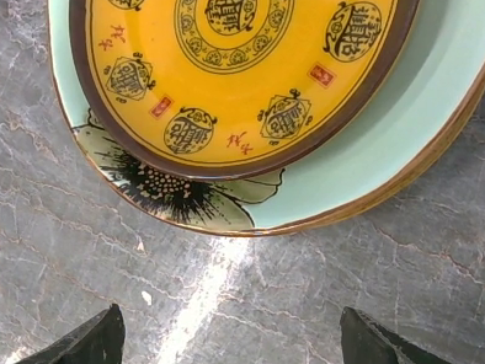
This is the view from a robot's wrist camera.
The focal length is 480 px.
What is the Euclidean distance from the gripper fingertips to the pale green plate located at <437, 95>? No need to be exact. about 10 cm
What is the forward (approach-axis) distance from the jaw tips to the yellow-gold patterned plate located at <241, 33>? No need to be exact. about 12 cm
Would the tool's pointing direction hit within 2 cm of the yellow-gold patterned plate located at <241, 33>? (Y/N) N
